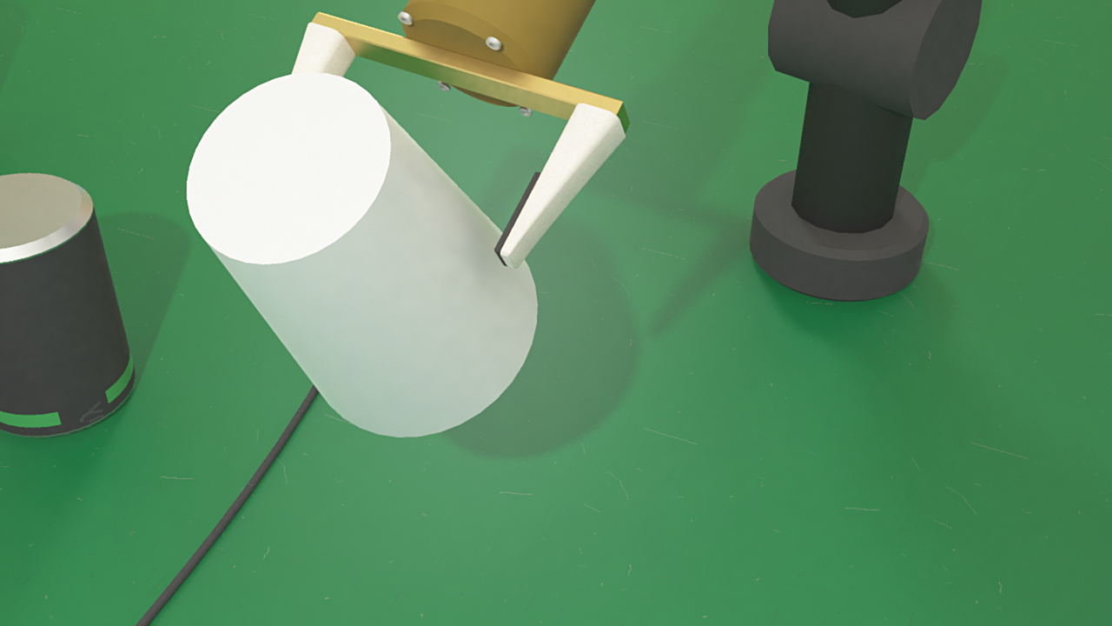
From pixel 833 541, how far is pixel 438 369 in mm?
241

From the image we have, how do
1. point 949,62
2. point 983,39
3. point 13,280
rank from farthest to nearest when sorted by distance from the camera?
1. point 983,39
2. point 949,62
3. point 13,280

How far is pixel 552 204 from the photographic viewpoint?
383mm

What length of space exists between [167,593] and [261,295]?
0.221 m

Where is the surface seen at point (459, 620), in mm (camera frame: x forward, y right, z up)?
(515, -41, -128)

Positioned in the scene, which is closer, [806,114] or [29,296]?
[29,296]

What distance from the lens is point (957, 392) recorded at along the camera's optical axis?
0.636 metres

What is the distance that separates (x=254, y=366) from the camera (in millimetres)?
646

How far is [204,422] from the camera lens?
0.611m

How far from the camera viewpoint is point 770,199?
28.30 inches

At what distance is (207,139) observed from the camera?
35.7 centimetres

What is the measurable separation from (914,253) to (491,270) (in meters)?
0.368

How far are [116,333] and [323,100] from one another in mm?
298

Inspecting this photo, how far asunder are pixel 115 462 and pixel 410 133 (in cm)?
34.4

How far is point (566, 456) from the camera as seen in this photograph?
595 mm

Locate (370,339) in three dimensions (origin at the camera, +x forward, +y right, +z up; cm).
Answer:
(37.1, -5.6, -0.8)

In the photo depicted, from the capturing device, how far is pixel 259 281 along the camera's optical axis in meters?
0.345

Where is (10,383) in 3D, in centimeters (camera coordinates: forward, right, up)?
(57.5, -25.4, -3.3)

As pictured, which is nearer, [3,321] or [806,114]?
[3,321]

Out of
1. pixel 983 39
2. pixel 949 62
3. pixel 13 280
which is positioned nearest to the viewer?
pixel 13 280

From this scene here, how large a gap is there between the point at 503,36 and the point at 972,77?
636mm

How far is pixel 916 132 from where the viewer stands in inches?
33.81
